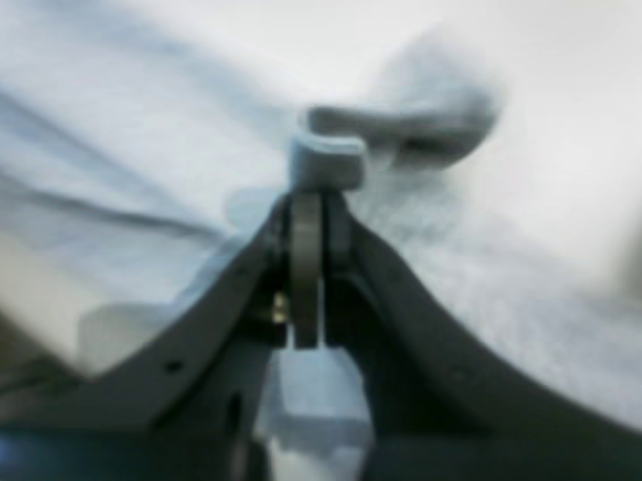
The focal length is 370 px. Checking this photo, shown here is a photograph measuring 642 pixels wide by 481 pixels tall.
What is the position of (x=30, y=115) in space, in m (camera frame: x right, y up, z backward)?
(-0.155, 0.066, -0.191)

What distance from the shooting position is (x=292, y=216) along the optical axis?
0.10 metres

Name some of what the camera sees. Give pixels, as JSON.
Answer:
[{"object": "T-shirt", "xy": [324, 161]}]

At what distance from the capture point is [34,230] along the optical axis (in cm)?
19.4

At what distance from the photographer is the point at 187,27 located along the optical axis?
0.18 m

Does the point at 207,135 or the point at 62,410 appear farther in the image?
the point at 207,135

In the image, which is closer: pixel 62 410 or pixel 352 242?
pixel 62 410

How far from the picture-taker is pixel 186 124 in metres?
0.18

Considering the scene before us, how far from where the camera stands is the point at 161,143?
0.18m

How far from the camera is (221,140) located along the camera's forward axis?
0.18m

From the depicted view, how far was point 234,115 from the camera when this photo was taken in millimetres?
178

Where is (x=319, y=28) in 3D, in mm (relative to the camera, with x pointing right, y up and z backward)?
(-1, 100, -172)

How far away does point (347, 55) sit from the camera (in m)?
0.17

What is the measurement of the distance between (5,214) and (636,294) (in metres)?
0.31

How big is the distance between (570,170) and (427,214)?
6.7cm

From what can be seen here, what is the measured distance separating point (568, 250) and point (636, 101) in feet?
0.23

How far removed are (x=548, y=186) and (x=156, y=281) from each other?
19.1cm

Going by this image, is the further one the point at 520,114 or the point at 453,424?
the point at 520,114
